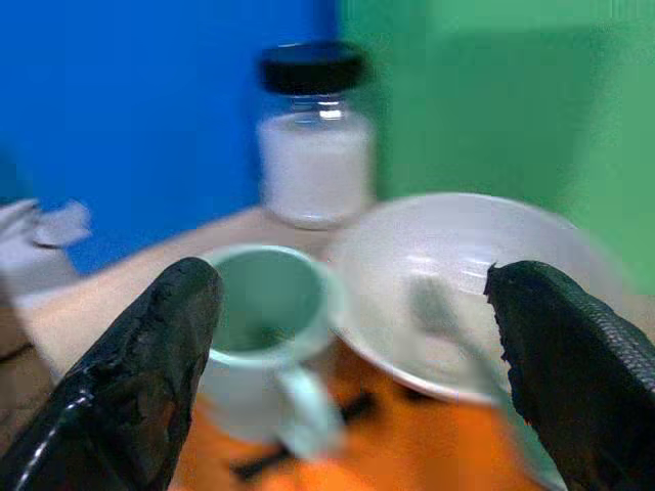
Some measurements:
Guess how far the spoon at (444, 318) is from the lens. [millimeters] Approximately 286 mm.
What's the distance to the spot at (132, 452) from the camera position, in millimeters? 62 mm from the camera.
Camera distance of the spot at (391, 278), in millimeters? 293 mm from the camera.
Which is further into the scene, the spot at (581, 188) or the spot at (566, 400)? I'd go with the spot at (581, 188).
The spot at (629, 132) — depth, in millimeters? Its depth is about 269 mm.
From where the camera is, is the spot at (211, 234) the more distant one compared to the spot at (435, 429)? yes
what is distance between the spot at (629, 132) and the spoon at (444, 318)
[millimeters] About 171 mm, straight-line.
